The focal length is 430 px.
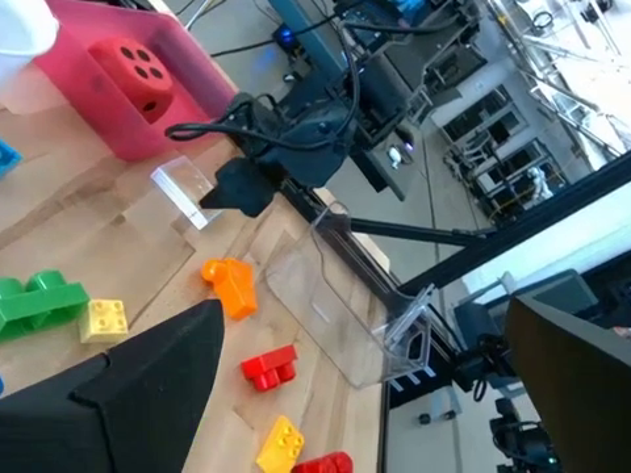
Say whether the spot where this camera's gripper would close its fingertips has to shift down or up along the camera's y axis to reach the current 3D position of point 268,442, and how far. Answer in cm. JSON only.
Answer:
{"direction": "down", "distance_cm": 19.1}

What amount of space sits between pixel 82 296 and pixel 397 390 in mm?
752

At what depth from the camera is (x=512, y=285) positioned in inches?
100.99

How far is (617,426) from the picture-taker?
6.9cm

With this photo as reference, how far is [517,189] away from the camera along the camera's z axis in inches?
196.01

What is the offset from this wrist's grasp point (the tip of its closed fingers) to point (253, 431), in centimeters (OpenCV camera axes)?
(-7.8, 18.1, 32.8)

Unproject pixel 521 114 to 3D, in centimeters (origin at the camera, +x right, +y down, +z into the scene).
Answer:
(241.1, -142.4, 489.9)

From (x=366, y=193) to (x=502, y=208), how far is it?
2.53m

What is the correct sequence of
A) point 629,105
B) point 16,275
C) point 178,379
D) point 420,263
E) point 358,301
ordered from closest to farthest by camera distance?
1. point 178,379
2. point 16,275
3. point 358,301
4. point 420,263
5. point 629,105

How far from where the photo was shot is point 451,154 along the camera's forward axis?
5.19m

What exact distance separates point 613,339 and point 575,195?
2.335 ft

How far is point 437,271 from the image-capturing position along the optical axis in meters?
0.81

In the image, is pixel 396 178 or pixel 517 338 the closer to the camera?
pixel 517 338

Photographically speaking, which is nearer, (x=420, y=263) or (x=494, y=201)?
(x=420, y=263)

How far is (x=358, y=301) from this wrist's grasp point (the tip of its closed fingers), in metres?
0.67

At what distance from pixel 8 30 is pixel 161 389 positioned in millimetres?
439

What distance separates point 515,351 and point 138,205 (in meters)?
0.47

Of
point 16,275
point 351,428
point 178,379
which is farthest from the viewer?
point 351,428

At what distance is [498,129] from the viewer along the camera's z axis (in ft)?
16.44

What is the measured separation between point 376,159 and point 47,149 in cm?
87.0

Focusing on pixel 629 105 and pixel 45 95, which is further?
pixel 629 105

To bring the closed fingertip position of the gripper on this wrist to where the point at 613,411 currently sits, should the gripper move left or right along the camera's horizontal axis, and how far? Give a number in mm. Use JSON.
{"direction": "right", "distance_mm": 37}

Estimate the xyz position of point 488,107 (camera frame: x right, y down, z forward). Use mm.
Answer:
(2066, -1545, 5013)

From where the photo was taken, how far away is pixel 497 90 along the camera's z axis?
494.0 centimetres

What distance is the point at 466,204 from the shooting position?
527.7 centimetres

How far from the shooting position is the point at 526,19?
4.72 meters

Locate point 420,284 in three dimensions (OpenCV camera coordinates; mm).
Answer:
(204, 94, 825)
